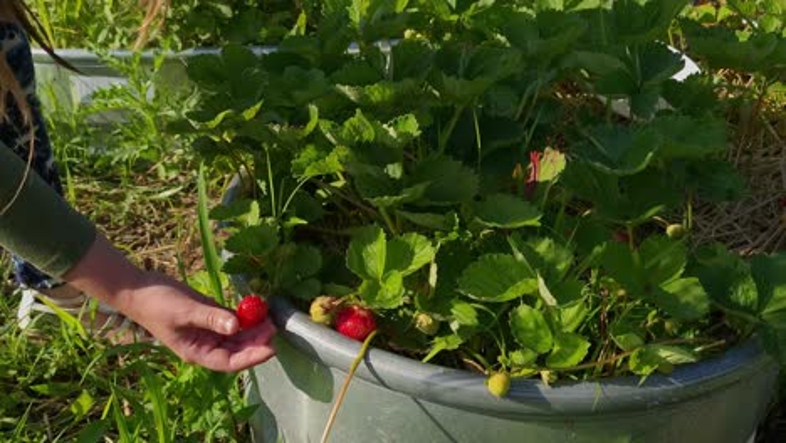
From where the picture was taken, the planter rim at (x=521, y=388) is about 1.59 m away.
